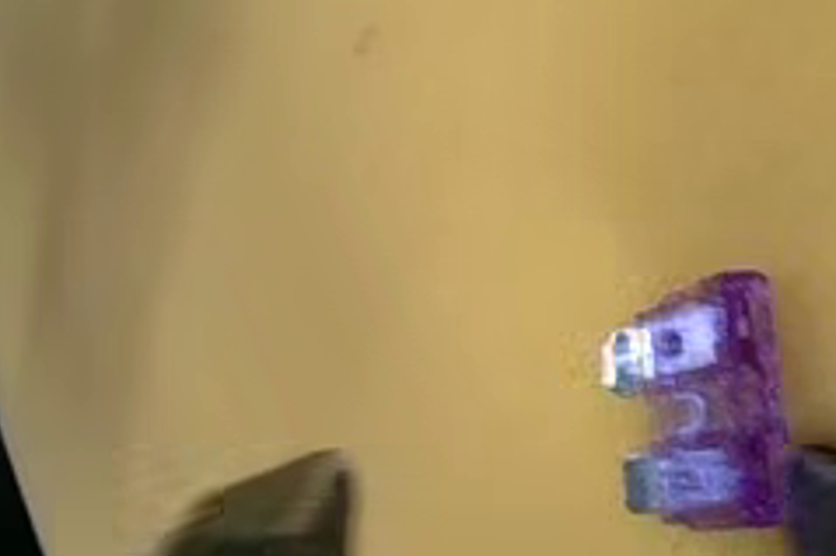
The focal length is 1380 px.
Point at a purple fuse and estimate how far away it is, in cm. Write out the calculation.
Location: (701, 354)
Opposite edges: (682, 292), (710, 525)
Size in pixels = sqrt((710 - 682)**2 + (525 - 292)**2) = 235 px
Physical size ~ 1.8 cm
Distance = focal length * physical size / size in pixels = 1380 * 1.8 / 235 = 10.6 cm
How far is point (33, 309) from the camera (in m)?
0.260
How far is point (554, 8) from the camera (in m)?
0.121
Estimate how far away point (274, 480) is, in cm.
9.9
